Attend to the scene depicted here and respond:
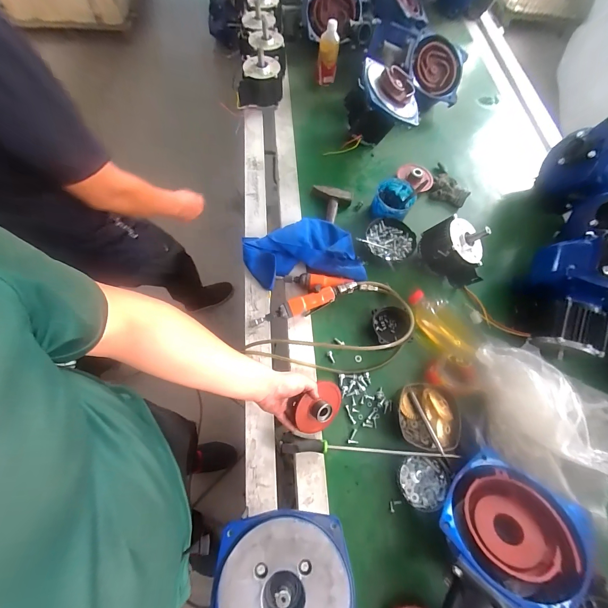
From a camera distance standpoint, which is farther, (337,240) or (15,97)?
(337,240)

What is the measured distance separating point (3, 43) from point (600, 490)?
117.7 cm

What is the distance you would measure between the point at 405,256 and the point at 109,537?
0.800 m

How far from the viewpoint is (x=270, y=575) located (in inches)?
17.40

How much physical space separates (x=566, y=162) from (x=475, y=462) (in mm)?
891

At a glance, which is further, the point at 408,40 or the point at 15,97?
the point at 408,40

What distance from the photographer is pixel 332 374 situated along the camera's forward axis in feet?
2.333

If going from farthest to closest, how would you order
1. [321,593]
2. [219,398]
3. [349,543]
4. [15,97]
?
[219,398]
[349,543]
[321,593]
[15,97]

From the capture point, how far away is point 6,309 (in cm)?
19.3

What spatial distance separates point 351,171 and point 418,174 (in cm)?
21.0

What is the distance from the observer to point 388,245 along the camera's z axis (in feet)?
2.746

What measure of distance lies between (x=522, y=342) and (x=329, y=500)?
600 mm

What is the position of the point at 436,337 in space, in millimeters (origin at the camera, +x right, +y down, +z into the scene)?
(333, 85, 760)

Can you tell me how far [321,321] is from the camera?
2.542 feet

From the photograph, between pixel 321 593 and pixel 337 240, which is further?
pixel 337 240

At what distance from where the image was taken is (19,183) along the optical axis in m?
0.467

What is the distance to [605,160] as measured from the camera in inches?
32.43

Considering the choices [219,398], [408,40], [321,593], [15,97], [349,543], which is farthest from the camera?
[219,398]

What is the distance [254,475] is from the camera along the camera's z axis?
2.054 feet

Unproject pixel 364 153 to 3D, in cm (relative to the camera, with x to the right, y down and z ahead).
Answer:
(20.3, -50.4, 100.7)

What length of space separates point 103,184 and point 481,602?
3.068 ft

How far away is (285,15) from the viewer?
119.9cm

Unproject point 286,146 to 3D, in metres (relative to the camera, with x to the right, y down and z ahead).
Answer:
(-0.060, -0.546, 1.044)
